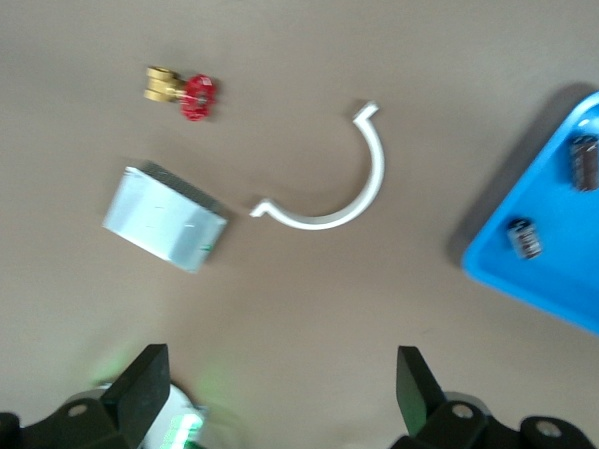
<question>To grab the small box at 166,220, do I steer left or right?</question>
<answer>left</answer>
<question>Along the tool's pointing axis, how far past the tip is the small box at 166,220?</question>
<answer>roughly 32.6 centimetres</answer>
